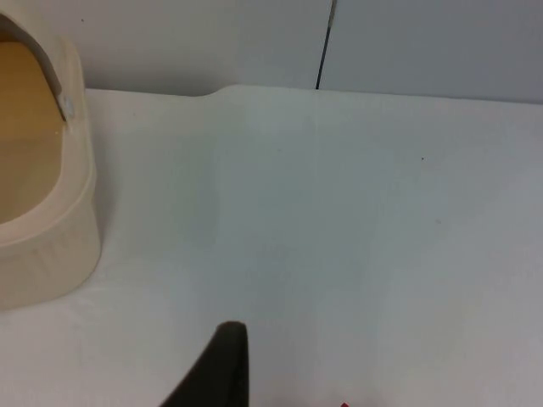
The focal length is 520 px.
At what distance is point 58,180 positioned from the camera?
415 millimetres

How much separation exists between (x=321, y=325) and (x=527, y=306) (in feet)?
0.71

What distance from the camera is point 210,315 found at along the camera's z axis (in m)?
0.50

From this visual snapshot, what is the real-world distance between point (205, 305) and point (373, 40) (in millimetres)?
379

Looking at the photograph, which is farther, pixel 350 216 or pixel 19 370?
pixel 350 216

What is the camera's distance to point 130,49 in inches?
25.77

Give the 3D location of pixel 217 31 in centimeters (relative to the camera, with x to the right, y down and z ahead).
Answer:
(-6.4, -22.6, 63.0)

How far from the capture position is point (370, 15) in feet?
1.98

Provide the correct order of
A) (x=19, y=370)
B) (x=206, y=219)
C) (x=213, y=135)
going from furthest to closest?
(x=213, y=135)
(x=206, y=219)
(x=19, y=370)

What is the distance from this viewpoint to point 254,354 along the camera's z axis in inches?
19.10

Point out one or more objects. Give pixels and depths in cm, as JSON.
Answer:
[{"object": "box", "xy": [47, 230], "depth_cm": 39.4}, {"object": "table", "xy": [339, 213], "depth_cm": 58.8}, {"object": "wall", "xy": [424, 43], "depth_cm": 63.8}]

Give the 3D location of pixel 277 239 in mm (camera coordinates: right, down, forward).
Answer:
(7, 23, 561)

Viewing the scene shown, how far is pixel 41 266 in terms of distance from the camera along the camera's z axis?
1.438 feet

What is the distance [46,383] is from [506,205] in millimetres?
522

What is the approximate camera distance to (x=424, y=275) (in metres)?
0.55

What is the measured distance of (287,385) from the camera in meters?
0.47

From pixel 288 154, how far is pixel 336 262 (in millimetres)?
159

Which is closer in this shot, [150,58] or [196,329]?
[196,329]
